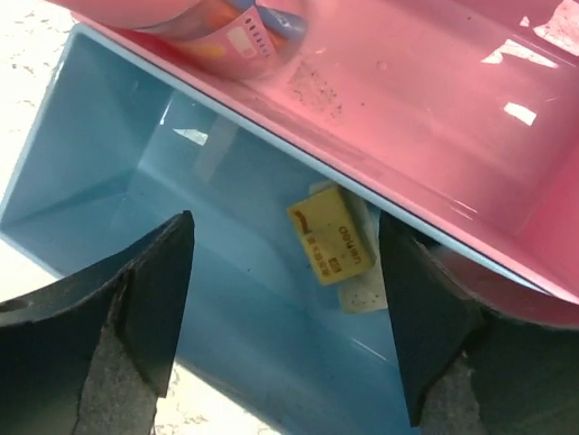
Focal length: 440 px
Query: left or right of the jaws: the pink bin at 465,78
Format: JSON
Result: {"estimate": "right"}
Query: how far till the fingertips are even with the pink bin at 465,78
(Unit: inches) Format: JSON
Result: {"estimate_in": 2.1}
